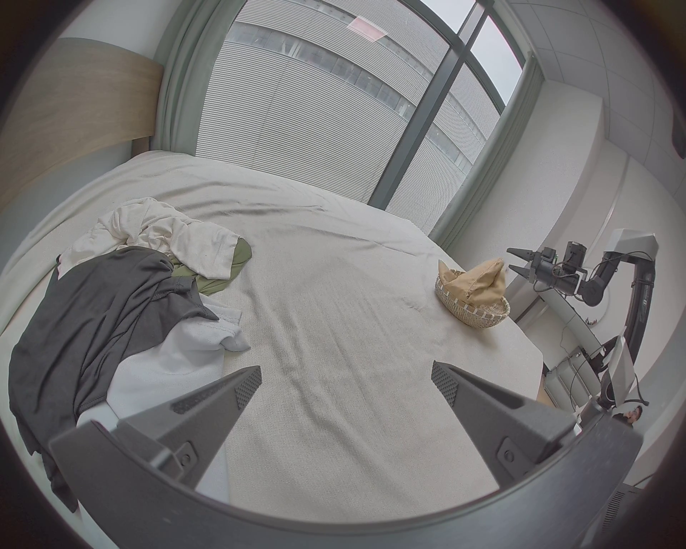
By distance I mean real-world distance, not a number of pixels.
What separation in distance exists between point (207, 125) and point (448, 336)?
1.491m

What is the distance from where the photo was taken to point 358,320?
1.146 ft

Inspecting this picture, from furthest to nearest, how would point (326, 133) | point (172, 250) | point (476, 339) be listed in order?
point (326, 133)
point (476, 339)
point (172, 250)

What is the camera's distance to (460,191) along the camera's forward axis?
1.502 metres

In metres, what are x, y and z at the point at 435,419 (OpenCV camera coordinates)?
(0.151, 0.236, 0.234)

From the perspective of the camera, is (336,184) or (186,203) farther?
(336,184)

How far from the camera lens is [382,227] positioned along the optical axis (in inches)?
37.77

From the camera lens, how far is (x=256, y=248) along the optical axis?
14.92 inches

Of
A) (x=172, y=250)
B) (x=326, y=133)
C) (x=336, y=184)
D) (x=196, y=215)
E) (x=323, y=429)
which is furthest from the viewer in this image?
(x=336, y=184)

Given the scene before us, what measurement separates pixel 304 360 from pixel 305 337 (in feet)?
0.130

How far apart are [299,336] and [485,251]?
6.831 ft

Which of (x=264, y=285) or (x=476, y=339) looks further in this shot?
(x=476, y=339)

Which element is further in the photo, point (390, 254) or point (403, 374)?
point (390, 254)

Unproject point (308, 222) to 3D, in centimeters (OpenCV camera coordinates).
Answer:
(-11.2, -17.0, 58.4)

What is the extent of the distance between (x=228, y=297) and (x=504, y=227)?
2.227 meters

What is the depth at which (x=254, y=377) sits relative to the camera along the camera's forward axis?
0.085 metres

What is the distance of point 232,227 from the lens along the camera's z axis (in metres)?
0.397

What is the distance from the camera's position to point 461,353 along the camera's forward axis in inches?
15.25

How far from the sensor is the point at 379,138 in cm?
115.6

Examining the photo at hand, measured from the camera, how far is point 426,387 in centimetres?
28.3

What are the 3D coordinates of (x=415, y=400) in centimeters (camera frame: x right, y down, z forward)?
(11.9, 20.5, 25.5)

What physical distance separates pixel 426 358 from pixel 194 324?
39.5 cm

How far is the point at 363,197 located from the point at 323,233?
1023 millimetres
